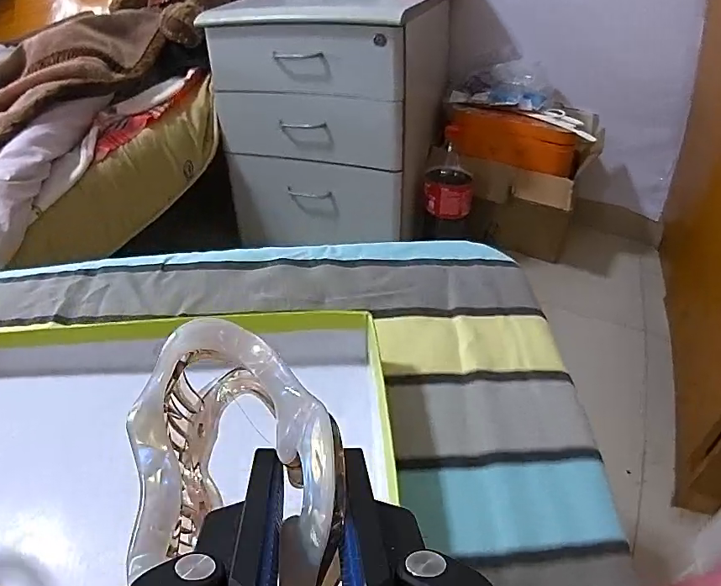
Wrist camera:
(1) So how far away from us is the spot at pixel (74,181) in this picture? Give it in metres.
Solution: 0.753
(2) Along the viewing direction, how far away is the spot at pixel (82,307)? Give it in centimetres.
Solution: 31.8
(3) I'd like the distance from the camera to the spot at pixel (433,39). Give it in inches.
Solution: 39.0
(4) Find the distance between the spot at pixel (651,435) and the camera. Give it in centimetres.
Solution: 81.9
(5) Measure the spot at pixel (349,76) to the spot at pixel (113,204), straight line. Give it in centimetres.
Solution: 47.4
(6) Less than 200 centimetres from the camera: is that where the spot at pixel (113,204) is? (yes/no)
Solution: Yes.
